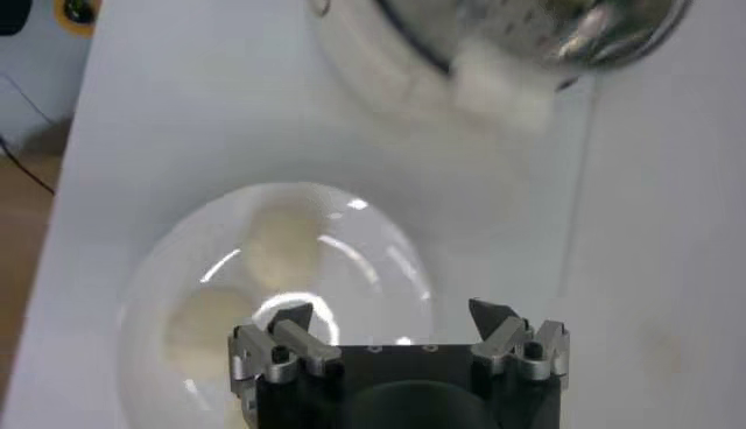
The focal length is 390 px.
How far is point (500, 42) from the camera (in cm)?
24.5
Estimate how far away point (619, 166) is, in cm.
50.0
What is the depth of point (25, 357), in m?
0.321
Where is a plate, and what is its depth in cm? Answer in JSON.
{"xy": [201, 289], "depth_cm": 36.4}
